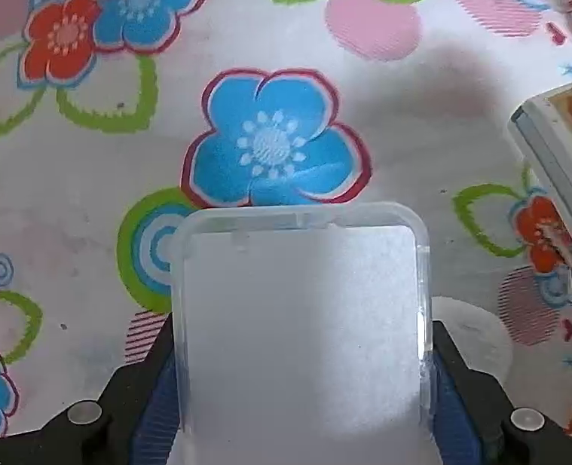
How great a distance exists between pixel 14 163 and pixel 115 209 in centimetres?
7.0

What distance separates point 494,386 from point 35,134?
0.24 metres

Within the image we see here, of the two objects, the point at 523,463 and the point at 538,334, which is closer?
the point at 523,463

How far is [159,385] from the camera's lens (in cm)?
8.8

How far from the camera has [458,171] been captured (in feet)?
0.70

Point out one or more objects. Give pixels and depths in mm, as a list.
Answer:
- frosted plastic case (303, 376): 96 mm
- flowered tablecloth (148, 101): 223 mm

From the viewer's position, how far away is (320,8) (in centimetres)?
23.8

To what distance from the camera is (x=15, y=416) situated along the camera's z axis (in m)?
0.18

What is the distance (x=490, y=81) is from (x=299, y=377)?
0.20m

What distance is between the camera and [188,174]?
0.21 metres

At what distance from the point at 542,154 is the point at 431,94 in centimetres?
10.4

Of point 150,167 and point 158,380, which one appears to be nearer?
point 158,380

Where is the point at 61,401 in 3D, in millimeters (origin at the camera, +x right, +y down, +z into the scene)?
(-104, 79, 186)

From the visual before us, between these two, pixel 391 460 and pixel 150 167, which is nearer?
pixel 391 460

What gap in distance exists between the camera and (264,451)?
0.09 m

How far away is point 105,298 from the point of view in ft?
0.65

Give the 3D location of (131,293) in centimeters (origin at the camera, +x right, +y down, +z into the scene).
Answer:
(-6.9, 2.8, 19.9)

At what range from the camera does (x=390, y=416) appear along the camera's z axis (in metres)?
0.09
